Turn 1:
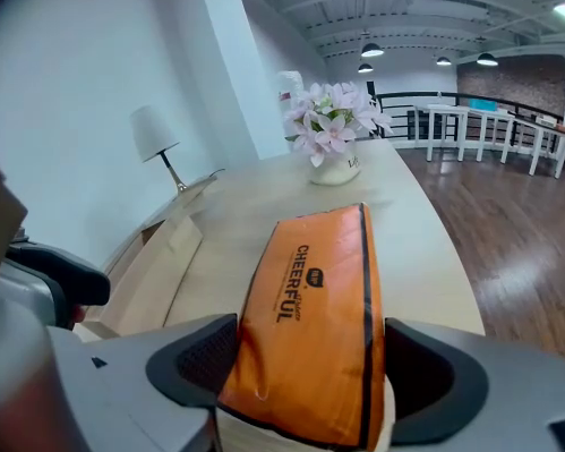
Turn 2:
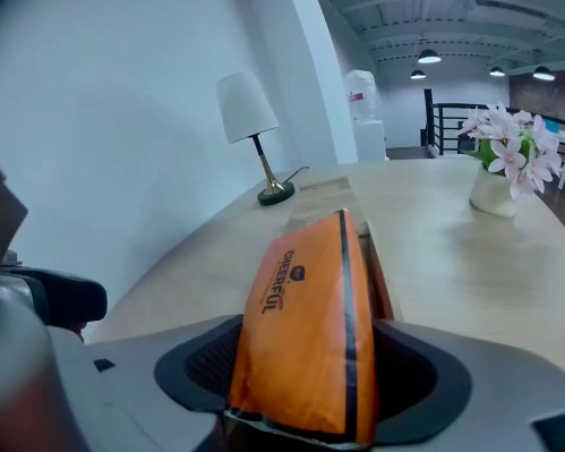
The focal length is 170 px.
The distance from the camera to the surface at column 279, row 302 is 4.0 in.
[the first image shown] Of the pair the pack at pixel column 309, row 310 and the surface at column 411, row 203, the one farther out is the surface at column 411, row 203.
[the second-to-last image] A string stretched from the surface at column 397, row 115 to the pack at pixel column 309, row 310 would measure 147.9 in.
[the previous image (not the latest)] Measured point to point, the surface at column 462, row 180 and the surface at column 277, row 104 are 80.7 in apart.
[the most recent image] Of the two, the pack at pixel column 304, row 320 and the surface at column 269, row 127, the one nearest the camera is the pack at pixel column 304, row 320.
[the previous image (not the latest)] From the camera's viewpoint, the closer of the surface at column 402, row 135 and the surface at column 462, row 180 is the surface at column 462, row 180.
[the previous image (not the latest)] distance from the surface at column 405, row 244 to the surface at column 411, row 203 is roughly 3.7 in
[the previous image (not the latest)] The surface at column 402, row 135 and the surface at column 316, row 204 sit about 133.0 in from each other.
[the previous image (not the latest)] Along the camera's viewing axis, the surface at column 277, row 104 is 54.8 in out.
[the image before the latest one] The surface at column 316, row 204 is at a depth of 11.8 in.
